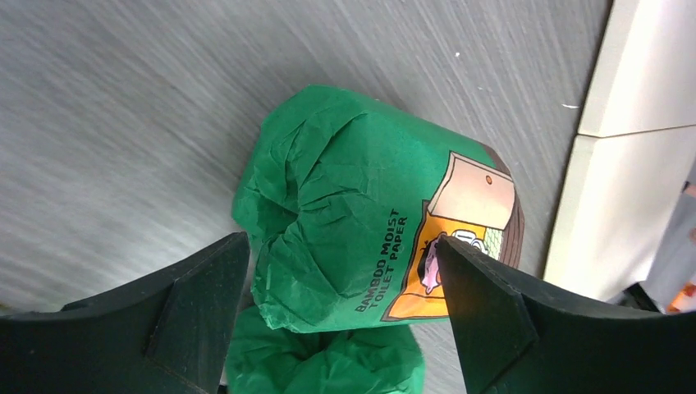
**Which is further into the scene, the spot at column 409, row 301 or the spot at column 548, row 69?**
That would be the spot at column 548, row 69.

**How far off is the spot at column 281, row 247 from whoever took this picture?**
0.135 meters from the camera.

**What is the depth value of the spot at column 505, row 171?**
That's 0.177 meters.

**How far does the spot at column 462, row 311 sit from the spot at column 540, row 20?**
I get 0.262 meters.

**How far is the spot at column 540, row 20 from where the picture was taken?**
Roughly 0.276 meters.

